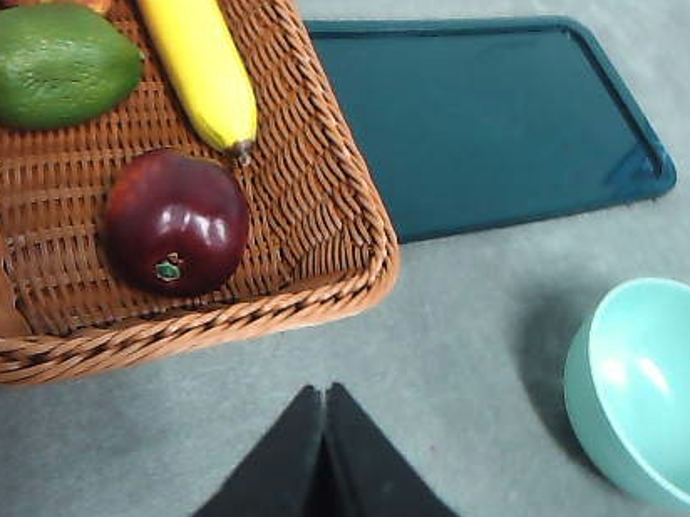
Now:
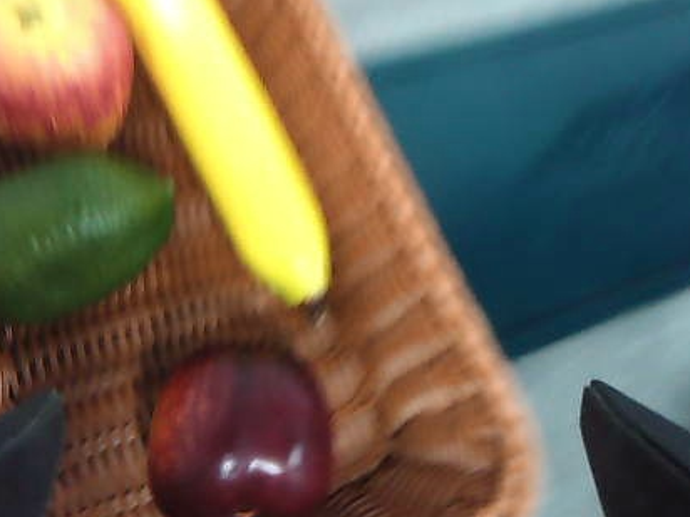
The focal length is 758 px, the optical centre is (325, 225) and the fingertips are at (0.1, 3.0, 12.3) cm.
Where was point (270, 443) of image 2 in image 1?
[202, 206]
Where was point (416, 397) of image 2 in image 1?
[315, 230]
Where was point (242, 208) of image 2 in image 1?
[193, 73]
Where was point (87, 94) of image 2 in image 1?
out of view
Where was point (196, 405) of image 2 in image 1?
[150, 167]
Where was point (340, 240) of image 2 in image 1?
[266, 120]
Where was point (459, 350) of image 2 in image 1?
[348, 182]
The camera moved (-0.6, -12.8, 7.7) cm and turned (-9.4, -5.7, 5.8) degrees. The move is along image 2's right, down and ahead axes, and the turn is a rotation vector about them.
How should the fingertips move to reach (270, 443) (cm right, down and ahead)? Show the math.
Match in image 1: (202, 206)
Lens distortion: small
Corrected for the turn = (202, 206) rotated by (9.4, 5.7, -5.8) degrees = (269, 90)
Disparity in y = 90 - 443 = -353 px
Pixels from centre = 90 - 225 = -135 px
Depth = (focal length · move down - pixels from centre · move ahead) / disparity = (758 · (-12.8) - (-135) · 7.7) / (-353) = (-9702.4 - (-1039.5)) / (-353) = -8662.9 / (-353) = 24.5 cm
Right of the camera = (x - centre x) · depth / focal length = (270 - 325) · 24.5 / 758 = -1.8 cm
Down from the camera = (y - centre y) · depth / focal length = (443 - 225) · 24.5 / 758 = 7.0 cm
Offset = (right, down, depth) - fingertips = (-1.8, 7.0, 24.5) - (0.1, 3.0, 12.3) = (-1.9, 4.0, 12.2) cm
Between the fingers? no
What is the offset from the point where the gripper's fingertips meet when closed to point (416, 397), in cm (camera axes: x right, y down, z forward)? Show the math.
Match in image 1: (315, 230)
Lens distortion: small
Corrected for the turn = (315, 230) rotated by (9.4, 5.7, -5.8) degrees = (385, 102)
Disparity in y = 102 - 397 = -295 px
Pixels from centre = 102 - 225 = -123 px
Depth = (focal length · move down - pixels from centre · move ahead) / disparity = (758 · (-12.8) - (-123) · 7.7) / (-295) = (-9702.4 - (-947.1)) / (-295) = -8755.3 / (-295) = 29.7 cm
Right of the camera = (x - centre x) · depth / focal length = (416 - 325) · 29.7 / 758 = 3.6 cm
Down from the camera = (y - centre y) · depth / focal length = (397 - 225) · 29.7 / 758 = 6.7 cm
Offset = (right, down, depth) - fingertips = (3.6, 6.7, 29.7) - (0.1, 3.0, 12.3) = (3.5, 3.7, 17.4) cm
Between the fingers? no
